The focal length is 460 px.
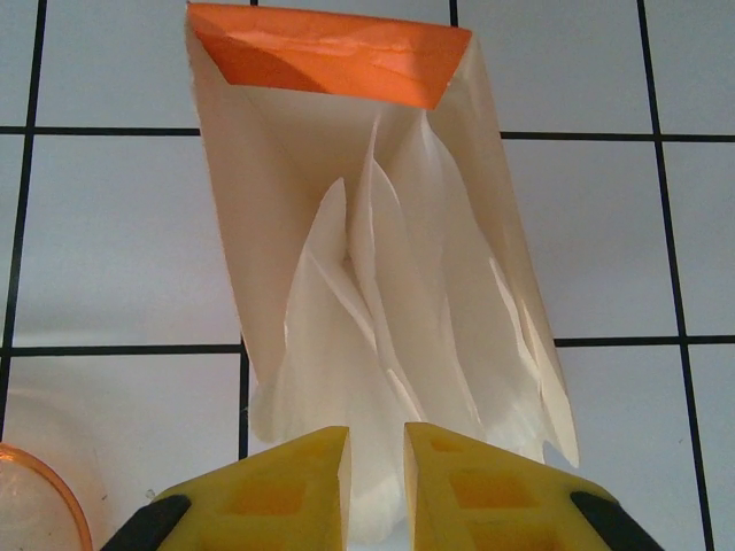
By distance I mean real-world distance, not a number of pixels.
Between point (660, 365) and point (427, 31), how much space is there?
197mm

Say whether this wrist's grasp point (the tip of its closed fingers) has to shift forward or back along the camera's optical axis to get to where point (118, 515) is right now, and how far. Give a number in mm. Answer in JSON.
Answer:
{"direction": "forward", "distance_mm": 90}

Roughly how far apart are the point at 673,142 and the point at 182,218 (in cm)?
24.0

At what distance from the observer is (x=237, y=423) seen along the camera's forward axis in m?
0.191

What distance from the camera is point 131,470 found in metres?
0.186

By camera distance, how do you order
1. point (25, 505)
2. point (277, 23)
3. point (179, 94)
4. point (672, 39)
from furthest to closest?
1. point (672, 39)
2. point (179, 94)
3. point (25, 505)
4. point (277, 23)

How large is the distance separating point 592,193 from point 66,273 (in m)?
0.244

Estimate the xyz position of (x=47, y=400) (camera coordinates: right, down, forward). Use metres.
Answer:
(-0.134, 0.050, 0.188)

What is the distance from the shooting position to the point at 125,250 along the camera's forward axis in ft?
0.655

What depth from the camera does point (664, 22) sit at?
23.4cm

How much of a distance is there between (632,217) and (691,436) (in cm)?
10.3

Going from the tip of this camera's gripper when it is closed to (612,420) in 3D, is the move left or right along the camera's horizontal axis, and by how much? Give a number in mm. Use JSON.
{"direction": "right", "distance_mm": 108}

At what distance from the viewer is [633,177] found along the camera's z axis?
220mm

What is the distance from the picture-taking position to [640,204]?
0.715 ft

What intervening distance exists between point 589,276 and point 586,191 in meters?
0.042

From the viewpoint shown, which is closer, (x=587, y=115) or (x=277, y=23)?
(x=277, y=23)

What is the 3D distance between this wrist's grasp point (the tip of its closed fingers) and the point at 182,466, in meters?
0.130

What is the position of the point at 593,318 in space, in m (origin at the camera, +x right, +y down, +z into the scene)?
(0.104, 0.018, 0.208)

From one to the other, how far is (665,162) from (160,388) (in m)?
0.259

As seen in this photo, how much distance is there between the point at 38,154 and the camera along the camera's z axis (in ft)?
0.669

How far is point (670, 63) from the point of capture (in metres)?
0.231

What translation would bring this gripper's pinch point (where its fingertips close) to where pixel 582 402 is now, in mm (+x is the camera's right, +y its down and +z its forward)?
(94, 20, 108)

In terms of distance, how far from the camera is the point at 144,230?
0.202 metres

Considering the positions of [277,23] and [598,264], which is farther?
[598,264]

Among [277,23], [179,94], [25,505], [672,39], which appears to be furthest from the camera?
[672,39]

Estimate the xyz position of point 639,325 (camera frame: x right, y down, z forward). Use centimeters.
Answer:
(12.6, 2.1, 20.8)
